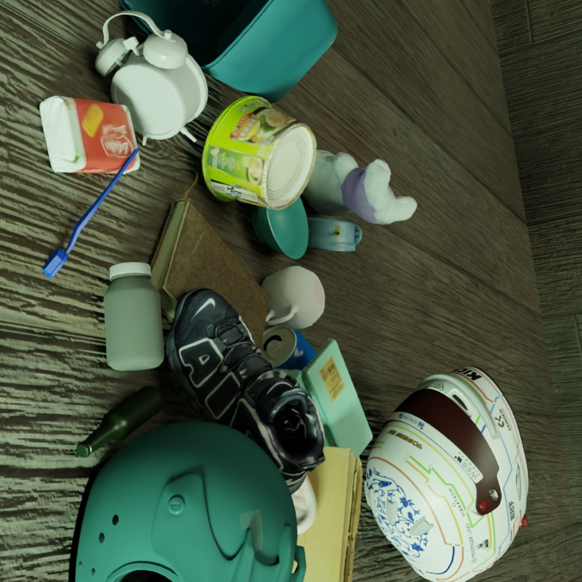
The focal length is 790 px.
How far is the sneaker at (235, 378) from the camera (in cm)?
83.4
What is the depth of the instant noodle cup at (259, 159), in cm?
104.0
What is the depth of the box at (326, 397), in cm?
103.8
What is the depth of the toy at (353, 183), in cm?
124.8
